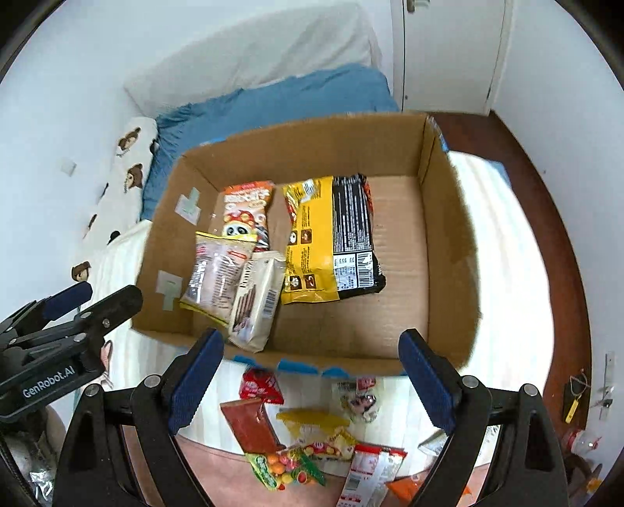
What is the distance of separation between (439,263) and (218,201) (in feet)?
1.086

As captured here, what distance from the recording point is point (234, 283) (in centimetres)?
28.1

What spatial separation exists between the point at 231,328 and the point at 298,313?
0.267 feet

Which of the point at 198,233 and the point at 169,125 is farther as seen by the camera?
the point at 169,125

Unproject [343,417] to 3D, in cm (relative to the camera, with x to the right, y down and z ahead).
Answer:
(3.7, 17.0, 22.4)

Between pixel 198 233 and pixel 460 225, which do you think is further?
pixel 198 233

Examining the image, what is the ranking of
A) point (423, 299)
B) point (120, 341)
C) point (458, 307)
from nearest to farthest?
1. point (458, 307)
2. point (423, 299)
3. point (120, 341)

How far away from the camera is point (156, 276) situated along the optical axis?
261 mm

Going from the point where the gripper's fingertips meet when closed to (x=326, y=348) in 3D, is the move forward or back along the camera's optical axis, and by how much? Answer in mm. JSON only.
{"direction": "forward", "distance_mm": 125}

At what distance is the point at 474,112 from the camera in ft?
4.258

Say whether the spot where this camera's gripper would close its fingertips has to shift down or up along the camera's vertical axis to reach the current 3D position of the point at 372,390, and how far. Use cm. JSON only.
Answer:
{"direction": "down", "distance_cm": 9.5}

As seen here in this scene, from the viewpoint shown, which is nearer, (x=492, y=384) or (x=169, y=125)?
(x=492, y=384)

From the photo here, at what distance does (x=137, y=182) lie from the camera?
35.66 inches

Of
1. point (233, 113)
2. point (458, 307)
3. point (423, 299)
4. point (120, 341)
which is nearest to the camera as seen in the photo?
point (458, 307)

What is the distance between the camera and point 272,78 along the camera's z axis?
1.143 meters

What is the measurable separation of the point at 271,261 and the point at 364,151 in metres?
0.172

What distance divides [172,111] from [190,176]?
1362 millimetres

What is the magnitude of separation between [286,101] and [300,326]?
1.209 m

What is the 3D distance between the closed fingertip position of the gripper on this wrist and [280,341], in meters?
0.155

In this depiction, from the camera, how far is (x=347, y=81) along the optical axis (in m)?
1.038

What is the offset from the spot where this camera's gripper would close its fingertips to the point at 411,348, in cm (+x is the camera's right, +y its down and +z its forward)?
(4.3, 0.1, -3.5)

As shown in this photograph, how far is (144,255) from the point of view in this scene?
245mm

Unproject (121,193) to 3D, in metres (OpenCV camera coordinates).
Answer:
(-0.906, -0.331, 0.865)

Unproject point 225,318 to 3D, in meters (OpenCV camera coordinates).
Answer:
(-0.103, 0.067, 0.275)

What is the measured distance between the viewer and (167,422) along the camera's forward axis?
54 mm

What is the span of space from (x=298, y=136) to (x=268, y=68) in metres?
1.305

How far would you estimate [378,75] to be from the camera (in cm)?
106.3
